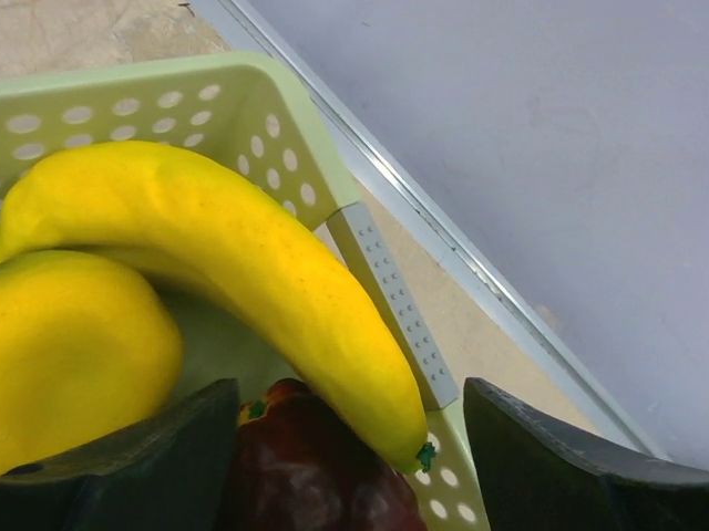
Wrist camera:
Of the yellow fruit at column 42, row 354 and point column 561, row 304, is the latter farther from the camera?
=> Yes.
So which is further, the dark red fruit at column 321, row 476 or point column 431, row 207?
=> Point column 431, row 207.
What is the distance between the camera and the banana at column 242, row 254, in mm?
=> 129 millimeters.
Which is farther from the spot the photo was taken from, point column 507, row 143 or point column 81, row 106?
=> Point column 507, row 143.
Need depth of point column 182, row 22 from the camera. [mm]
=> 259 millimeters.
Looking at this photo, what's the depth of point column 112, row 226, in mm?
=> 142 millimeters.
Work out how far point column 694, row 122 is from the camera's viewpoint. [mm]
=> 231 millimeters.
